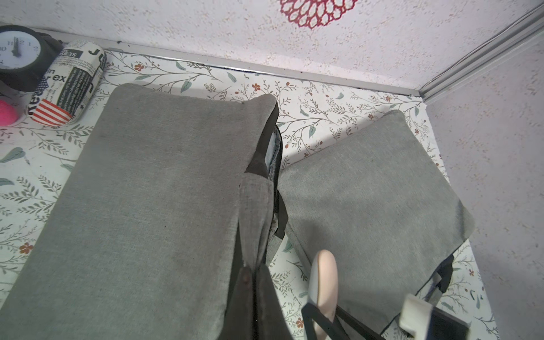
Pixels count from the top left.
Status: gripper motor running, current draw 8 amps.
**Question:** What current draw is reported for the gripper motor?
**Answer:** The gripper motor's current draw is reported as 8 amps.

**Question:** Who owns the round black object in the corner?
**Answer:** Can't tell from the photo.

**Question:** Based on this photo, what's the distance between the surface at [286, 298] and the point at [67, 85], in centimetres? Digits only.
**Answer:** 47.5

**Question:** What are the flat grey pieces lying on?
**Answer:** They are lying on a white surface with a floral pattern.

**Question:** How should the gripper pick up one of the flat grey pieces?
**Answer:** Pinch it gently by an edge and lift slowly so that it doesn't snag or drag other things along.

